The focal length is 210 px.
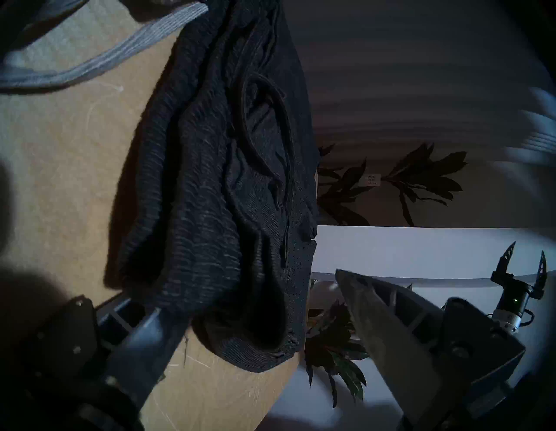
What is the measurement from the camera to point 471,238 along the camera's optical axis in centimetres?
73.2

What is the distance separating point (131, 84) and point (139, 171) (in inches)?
1.50

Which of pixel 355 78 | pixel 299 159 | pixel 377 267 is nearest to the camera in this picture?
pixel 299 159

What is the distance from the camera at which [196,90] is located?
0.098m

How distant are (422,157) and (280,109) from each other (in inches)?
50.56

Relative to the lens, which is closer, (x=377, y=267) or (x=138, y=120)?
(x=138, y=120)

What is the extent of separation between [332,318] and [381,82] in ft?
3.684

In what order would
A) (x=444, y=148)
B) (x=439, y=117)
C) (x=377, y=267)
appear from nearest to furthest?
1. (x=377, y=267)
2. (x=439, y=117)
3. (x=444, y=148)

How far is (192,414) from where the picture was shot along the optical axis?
4.38 inches

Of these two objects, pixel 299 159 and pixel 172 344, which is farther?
pixel 299 159

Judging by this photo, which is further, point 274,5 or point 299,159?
point 299,159

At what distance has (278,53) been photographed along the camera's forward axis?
0.205 m

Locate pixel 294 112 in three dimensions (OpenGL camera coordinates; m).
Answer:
(0.030, 0.145, -0.295)

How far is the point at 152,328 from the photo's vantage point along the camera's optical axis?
0.217 feet

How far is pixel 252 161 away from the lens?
0.140 m

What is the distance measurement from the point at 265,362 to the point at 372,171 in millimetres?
1264

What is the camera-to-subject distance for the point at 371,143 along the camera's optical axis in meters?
1.281

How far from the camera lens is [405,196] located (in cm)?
125.5

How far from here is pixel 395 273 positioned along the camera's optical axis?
0.788 m

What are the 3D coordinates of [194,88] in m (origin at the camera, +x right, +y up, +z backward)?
(-0.038, 0.061, -0.097)

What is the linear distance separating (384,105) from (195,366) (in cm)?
125.7

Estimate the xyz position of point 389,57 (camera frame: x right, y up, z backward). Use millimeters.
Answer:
(488, 655, -762)

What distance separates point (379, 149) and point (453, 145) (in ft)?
1.556
